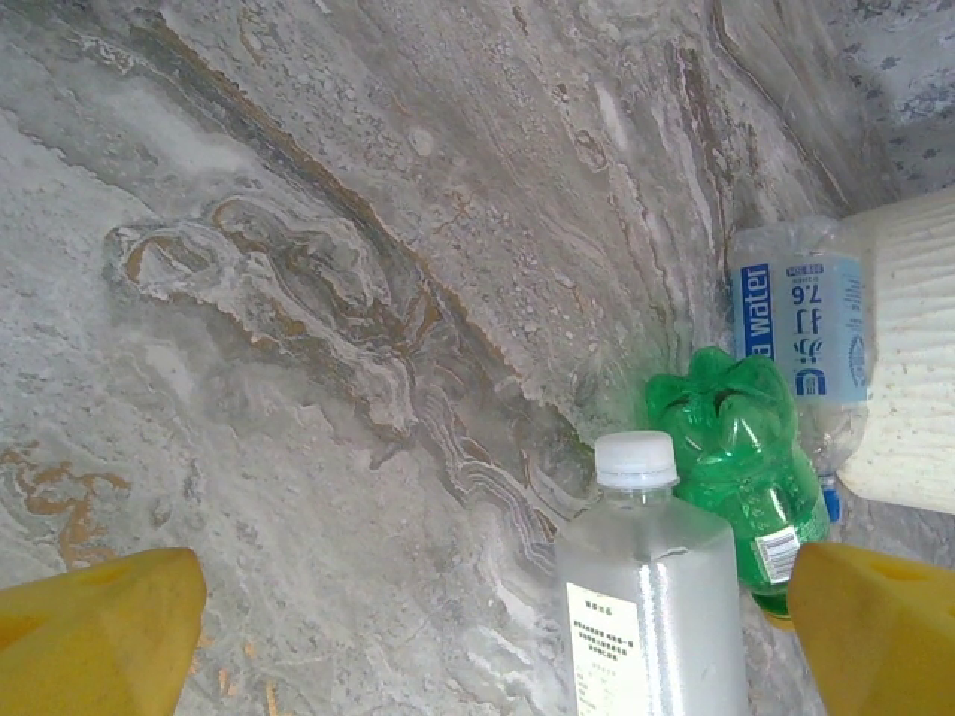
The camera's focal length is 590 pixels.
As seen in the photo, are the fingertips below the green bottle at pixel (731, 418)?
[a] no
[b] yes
[b] yes

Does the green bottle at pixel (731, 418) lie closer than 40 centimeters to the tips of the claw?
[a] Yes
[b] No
[a] Yes

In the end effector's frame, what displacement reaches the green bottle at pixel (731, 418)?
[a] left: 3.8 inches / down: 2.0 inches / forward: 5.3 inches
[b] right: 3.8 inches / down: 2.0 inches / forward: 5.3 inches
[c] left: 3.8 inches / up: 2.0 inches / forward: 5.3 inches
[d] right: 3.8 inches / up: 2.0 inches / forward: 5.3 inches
[b] right: 3.8 inches / down: 2.0 inches / forward: 5.3 inches

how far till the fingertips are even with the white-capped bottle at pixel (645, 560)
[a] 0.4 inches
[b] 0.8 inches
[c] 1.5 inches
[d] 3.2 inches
[d] 3.2 inches

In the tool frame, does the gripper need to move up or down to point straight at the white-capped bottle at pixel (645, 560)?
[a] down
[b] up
[a] down

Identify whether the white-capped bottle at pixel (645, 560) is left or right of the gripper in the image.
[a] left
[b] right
[b] right

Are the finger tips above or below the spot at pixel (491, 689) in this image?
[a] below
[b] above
[b] above

